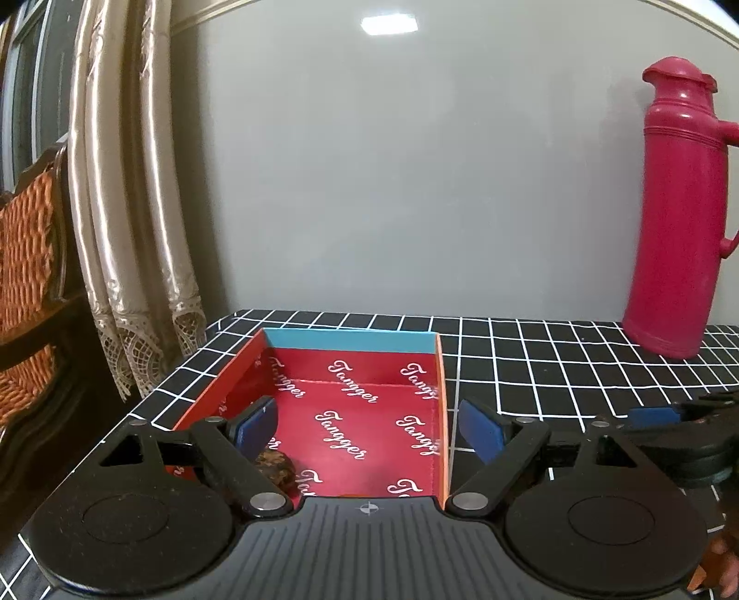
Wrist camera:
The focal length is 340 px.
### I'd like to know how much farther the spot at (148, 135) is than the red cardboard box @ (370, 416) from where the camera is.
110 mm

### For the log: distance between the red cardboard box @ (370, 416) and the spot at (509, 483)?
225 mm

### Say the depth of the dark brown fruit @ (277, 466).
202 mm

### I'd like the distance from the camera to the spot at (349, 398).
307 mm

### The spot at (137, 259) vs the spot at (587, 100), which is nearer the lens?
the spot at (587, 100)

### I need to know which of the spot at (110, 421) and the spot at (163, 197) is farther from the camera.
the spot at (110, 421)

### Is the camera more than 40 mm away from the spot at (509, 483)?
yes

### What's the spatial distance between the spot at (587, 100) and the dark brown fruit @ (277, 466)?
537 mm

